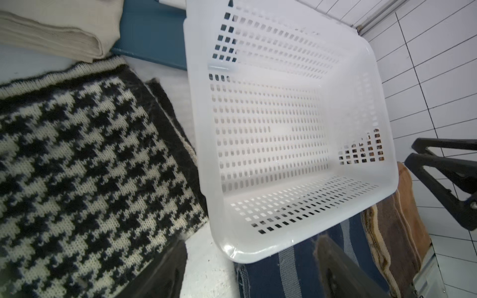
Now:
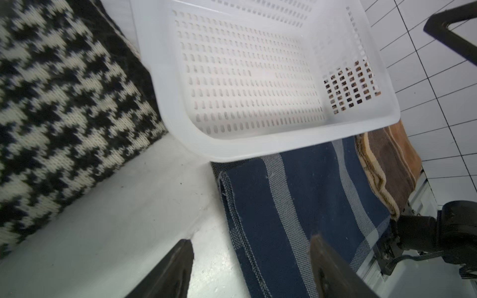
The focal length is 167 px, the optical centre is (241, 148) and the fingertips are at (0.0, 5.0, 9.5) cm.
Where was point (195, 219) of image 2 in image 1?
[215, 295]
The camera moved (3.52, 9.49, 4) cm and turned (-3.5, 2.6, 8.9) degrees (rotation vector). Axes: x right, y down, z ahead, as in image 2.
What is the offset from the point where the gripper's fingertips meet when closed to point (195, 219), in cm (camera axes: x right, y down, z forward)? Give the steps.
Same point in image 1: (215, 295)
Lens distortion: small, but non-square pixels can throw off triangulation
Depth by eye ≈ 18.6 cm
Right of the camera ≈ -5.2 cm
Down from the camera ≈ 7.5 cm
Offset = (right, down, depth) - fingertips = (-5.2, 7.5, 18.6) - (0.0, 5.0, 9.5) = (-5.2, 2.5, 9.1) cm
Is that point where the fingertips would close? no
